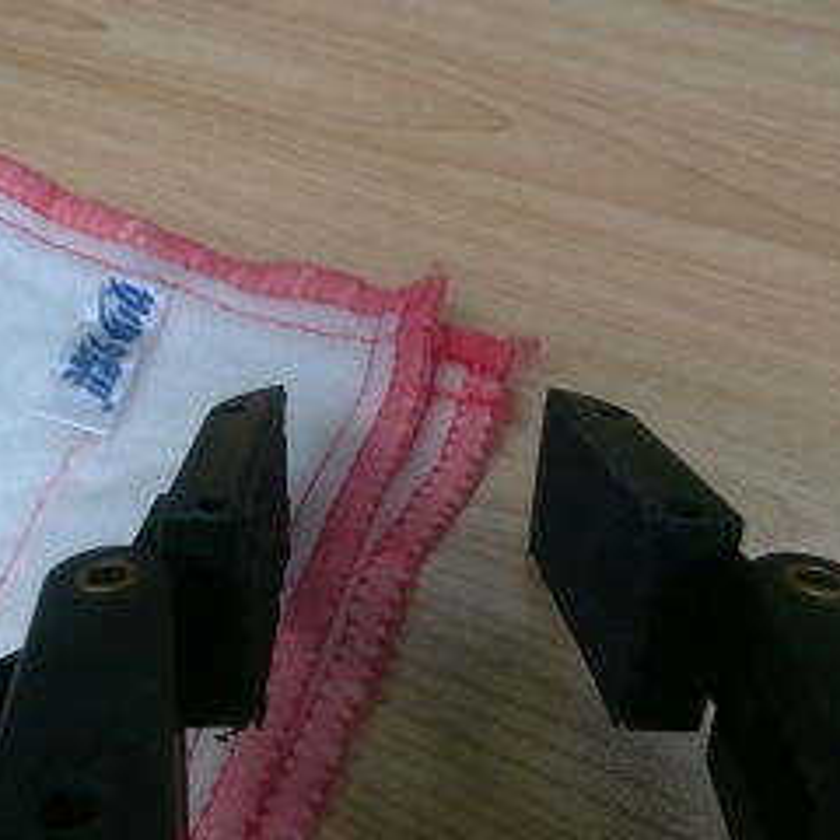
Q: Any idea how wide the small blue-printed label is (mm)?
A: Around 10 millimeters, I'd say.
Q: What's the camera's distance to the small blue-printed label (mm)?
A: 120 millimeters, roughly.
